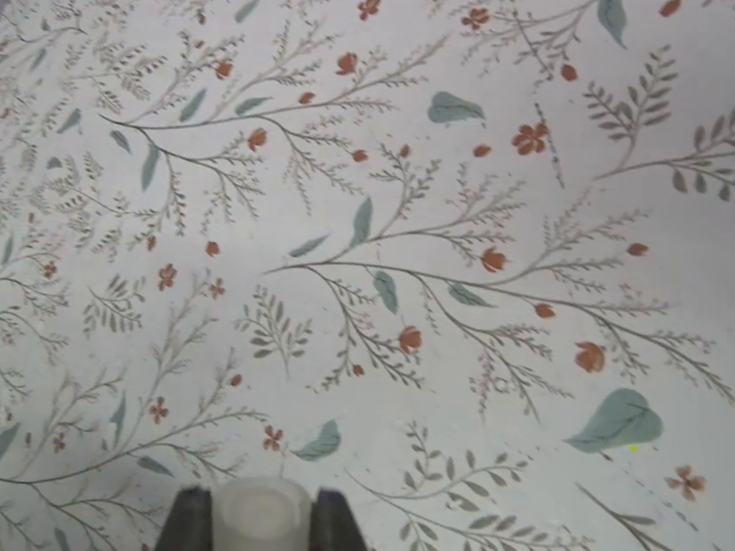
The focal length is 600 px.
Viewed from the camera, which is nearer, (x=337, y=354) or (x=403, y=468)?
(x=403, y=468)

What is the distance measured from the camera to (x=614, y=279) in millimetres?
279

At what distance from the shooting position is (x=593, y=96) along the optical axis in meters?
0.302

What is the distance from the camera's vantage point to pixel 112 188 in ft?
1.428

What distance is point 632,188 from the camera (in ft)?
0.935

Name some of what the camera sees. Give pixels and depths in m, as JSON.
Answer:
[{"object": "pen cap", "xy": [253, 545], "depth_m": 0.095}]

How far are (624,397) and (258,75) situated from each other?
282 mm

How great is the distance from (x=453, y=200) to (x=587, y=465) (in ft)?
0.405

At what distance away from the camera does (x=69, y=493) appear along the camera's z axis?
37.0 cm

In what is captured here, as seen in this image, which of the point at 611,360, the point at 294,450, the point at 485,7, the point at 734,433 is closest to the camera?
the point at 734,433

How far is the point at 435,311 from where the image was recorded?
30.7cm

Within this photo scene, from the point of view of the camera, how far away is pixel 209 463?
1.100 ft

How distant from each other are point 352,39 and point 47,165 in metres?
0.298

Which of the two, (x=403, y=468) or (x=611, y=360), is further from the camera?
(x=403, y=468)

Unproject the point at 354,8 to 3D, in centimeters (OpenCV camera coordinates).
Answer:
(-0.9, -16.6, 38.2)

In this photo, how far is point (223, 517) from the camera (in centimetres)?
9.7

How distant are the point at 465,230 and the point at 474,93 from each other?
74mm

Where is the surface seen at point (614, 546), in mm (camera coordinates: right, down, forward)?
(87, 90, 257)
